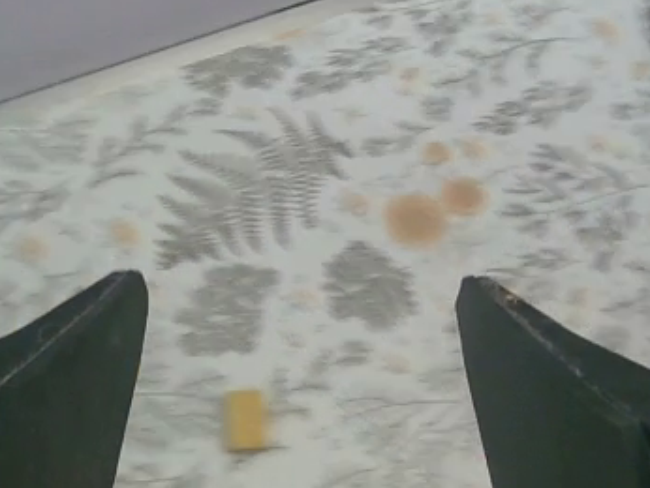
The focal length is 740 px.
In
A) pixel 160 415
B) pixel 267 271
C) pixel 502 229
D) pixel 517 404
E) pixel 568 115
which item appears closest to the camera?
pixel 517 404

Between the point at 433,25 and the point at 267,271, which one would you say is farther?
the point at 433,25

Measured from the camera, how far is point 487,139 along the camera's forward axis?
533 mm

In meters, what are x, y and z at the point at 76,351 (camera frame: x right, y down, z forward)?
(-0.036, 0.015, 0.106)

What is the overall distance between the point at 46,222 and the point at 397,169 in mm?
236

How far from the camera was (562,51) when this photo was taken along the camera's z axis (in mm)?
578

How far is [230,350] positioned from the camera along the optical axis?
445 millimetres

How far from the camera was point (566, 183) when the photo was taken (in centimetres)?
52.6

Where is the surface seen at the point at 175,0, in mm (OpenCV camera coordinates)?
(-107, -175, 517)

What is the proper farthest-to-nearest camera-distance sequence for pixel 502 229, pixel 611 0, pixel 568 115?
pixel 611 0
pixel 568 115
pixel 502 229

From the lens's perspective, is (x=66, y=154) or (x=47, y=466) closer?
(x=47, y=466)

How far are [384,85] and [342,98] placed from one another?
3.4cm

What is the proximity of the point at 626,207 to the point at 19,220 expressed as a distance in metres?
0.412

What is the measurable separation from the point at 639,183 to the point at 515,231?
0.357ft

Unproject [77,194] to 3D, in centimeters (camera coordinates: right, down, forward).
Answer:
(-16.1, -3.3, 47.4)

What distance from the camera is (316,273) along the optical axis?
0.473 meters

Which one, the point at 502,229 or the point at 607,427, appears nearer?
the point at 607,427

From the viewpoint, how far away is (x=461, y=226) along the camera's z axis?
501 mm

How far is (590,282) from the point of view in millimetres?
496

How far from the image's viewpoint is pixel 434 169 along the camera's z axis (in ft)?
1.696

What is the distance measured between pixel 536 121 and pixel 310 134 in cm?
17.0

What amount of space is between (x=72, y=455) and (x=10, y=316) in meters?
0.363

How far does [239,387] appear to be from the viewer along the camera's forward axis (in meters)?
0.436
